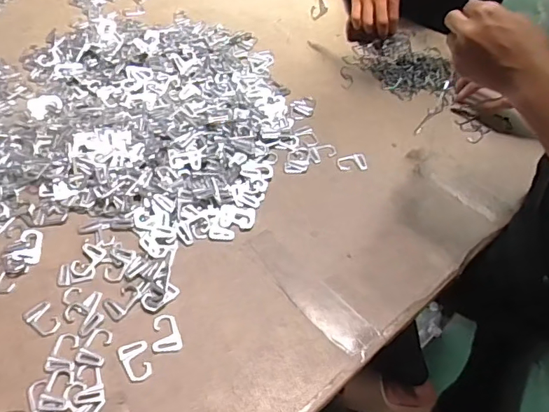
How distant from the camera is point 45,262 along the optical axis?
55.8 cm

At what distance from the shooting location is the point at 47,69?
0.776 m

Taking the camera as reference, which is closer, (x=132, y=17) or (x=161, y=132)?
(x=161, y=132)

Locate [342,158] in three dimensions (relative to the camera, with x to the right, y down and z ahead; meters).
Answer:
(0.096, -0.068, 0.694)

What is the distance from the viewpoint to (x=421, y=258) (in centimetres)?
59.7

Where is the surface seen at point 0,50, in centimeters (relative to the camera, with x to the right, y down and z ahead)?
(-47.9, -27.1, 81.7)

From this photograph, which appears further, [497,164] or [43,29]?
[43,29]

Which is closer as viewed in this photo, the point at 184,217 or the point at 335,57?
the point at 184,217

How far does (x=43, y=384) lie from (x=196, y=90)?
47.3 centimetres

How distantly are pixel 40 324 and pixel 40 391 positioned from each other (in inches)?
2.90

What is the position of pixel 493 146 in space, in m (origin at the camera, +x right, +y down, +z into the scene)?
(0.307, -0.083, 0.704)

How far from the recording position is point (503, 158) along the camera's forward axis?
26.63 inches

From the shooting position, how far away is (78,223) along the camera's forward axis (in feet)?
1.944

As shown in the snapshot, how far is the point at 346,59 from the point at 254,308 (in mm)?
496

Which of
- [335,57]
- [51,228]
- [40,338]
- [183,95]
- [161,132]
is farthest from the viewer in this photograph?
[335,57]

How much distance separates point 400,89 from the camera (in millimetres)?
793

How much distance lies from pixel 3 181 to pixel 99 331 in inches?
10.42

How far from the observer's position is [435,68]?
805 millimetres

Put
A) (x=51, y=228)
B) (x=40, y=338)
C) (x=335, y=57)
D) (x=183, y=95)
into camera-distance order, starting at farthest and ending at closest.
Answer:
1. (x=335, y=57)
2. (x=183, y=95)
3. (x=51, y=228)
4. (x=40, y=338)

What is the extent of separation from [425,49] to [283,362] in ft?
1.978

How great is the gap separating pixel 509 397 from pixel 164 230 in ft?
2.716

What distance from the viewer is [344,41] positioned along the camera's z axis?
0.872m

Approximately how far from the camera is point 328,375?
1.634ft
